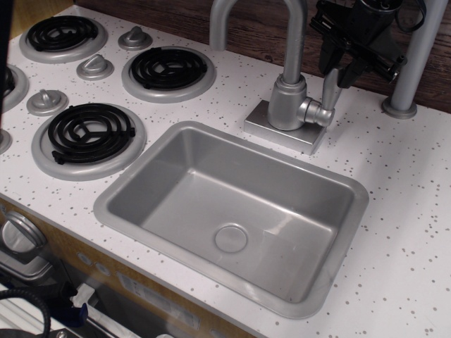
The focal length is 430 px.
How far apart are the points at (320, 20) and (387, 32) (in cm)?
6.6
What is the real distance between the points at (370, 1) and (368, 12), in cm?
0.9
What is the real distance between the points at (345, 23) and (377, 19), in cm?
4.3
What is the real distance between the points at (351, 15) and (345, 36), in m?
0.039
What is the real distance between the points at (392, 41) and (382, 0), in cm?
6.1
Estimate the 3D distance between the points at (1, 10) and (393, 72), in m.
0.368
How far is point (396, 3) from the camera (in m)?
0.364
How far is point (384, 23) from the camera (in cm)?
39.2
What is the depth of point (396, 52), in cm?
40.0
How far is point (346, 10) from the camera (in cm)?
41.9
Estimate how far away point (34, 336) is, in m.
0.261
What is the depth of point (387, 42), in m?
0.405
